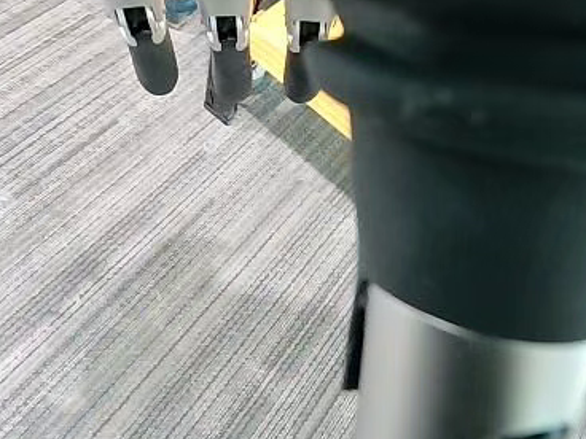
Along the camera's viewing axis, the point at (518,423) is 3 in out.
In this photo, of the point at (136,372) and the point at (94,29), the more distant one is the point at (94,29).
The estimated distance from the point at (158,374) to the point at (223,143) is 13 in.
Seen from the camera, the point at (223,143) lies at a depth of 28 in.
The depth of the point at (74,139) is 26 in.
